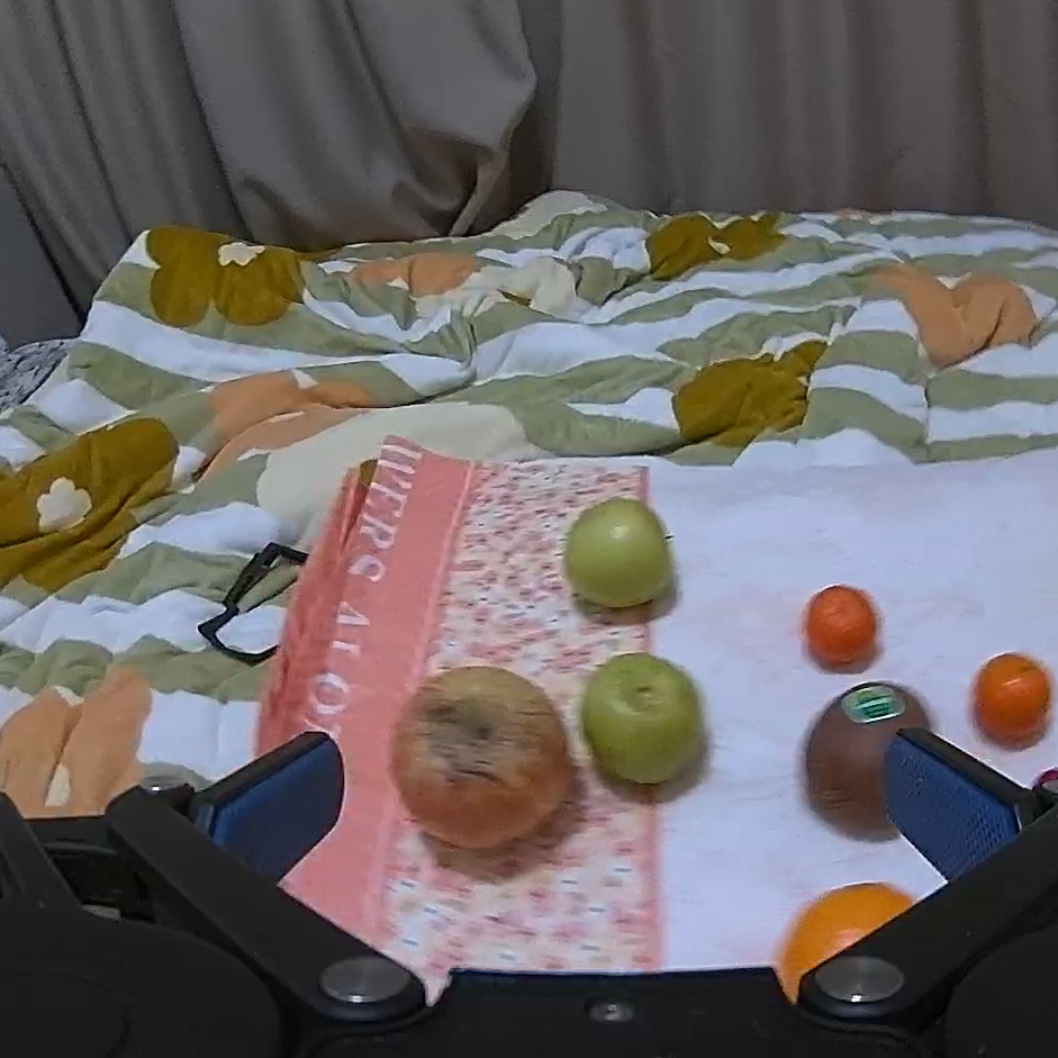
For the brown kiwi at x=851, y=753 to end up at the brownish apple at x=482, y=756, does it shift right or left? Answer: Left.
Is the brownish apple at x=482, y=756 narrower than a width of 3 centimeters? Write 1 for yes and 0 for no. Answer: 0
